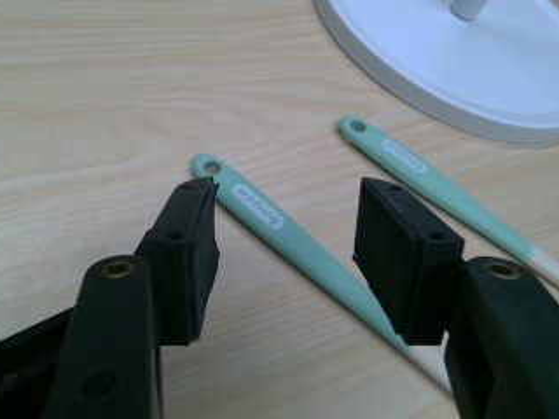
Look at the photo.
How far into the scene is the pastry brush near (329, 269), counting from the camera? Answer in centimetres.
14.5
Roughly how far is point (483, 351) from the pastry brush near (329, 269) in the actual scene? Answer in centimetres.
7.7
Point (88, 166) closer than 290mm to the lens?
yes
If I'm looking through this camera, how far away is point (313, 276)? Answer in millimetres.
144
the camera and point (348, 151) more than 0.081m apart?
yes
